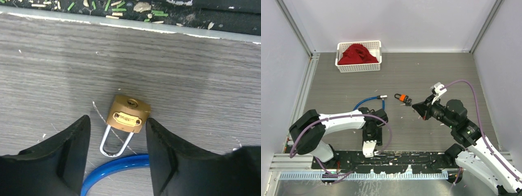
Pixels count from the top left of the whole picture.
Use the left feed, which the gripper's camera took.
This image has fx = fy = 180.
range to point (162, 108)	146 mm
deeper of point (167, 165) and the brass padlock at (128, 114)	The brass padlock at (128, 114)
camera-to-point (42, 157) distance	58 mm
